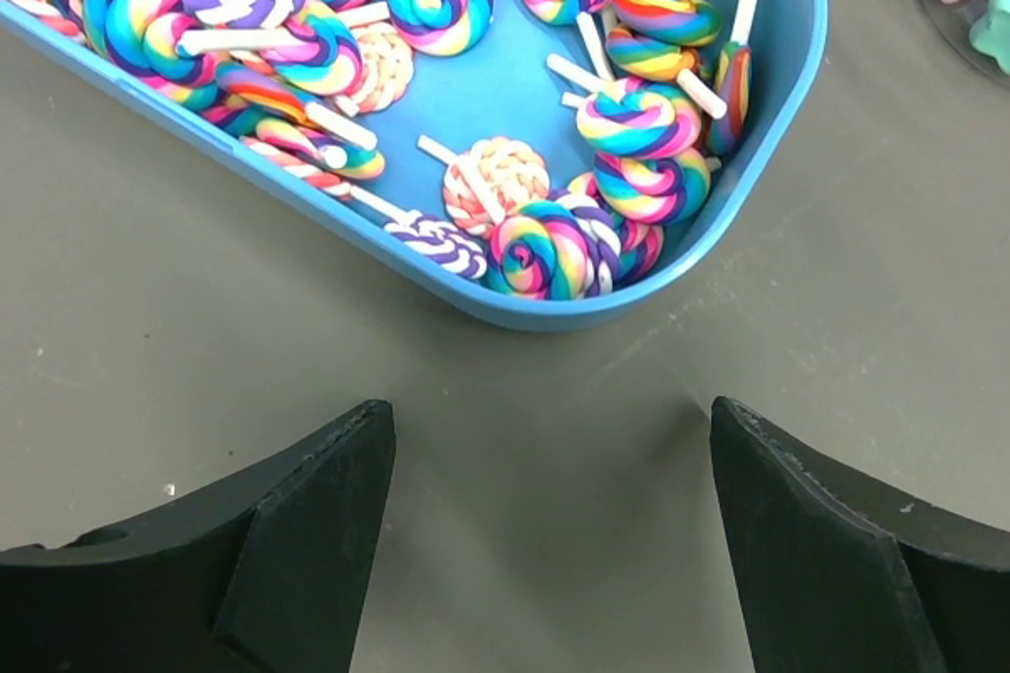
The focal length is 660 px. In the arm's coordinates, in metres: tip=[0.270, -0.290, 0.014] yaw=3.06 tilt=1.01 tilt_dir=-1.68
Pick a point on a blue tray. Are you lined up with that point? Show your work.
Blue tray: pixel (497, 88)
Going straight down, the gripper lands at: (545, 417)
Offset right in the picture ~ -0.014 m
Offset up in the picture ~ 0.096 m
Picture right, in the arm's axes = (cos(yaw), sin(yaw)) = (cos(3.06), sin(3.06)) = (-0.997, 0.082)
Picture up, in the arm's axes = (-sin(yaw), cos(yaw)) = (-0.082, -0.997)
Move = offset right * picture right + offset up * picture up = -0.014 * (-0.997, 0.082) + 0.096 * (-0.082, -0.997) = (0.006, -0.097) m
New position = tip + move = (0.270, -0.290) + (0.006, -0.097) = (0.276, -0.387) m
Length of the move = sqrt(0.006**2 + (-0.097)**2) = 0.097 m
Lined up (within 0.02 m)? 0.097 >= 0.02, so no
